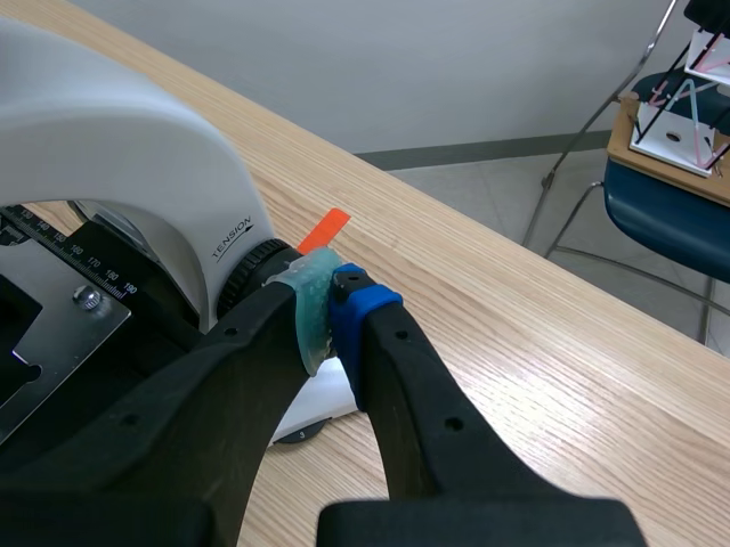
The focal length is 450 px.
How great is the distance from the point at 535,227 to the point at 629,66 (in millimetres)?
494

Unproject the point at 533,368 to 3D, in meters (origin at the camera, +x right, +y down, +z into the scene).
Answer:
(0.131, 0.079, 0.361)

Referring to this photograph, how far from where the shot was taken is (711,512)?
31.7cm

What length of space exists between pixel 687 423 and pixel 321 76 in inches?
38.70

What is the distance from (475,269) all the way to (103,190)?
32.2 centimetres

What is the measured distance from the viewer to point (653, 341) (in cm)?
37.9

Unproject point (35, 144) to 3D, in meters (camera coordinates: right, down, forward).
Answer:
(-0.086, -0.033, 0.113)

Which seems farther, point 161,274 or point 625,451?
point 625,451

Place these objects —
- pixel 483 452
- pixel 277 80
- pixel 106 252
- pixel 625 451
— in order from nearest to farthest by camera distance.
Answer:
pixel 483 452
pixel 106 252
pixel 625 451
pixel 277 80

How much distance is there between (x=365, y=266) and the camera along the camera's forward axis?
399mm

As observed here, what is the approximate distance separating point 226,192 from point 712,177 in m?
1.017

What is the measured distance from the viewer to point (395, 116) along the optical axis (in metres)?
1.212

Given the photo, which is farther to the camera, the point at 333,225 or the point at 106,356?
the point at 333,225

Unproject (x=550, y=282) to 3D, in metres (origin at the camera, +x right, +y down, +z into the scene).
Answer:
(0.161, 0.010, 0.402)

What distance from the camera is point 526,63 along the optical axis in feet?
3.742

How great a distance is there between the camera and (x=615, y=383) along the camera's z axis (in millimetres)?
359

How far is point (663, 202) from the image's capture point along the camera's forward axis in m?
0.869

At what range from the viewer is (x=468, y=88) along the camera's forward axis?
3.860 feet

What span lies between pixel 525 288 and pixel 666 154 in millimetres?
713

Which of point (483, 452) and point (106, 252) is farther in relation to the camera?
point (106, 252)

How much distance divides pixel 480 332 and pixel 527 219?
42.35 inches

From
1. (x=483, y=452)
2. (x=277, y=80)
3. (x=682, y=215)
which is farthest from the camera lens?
(x=277, y=80)

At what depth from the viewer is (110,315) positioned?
0.540 feet
